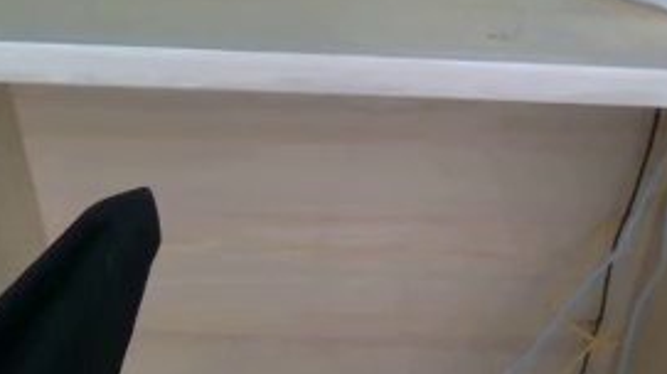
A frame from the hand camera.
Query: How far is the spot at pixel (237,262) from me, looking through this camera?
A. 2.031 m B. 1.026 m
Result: B
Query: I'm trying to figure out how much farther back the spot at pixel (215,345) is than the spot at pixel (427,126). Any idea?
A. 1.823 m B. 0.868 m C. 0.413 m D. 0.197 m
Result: D
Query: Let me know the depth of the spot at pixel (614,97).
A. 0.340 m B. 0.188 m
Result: A
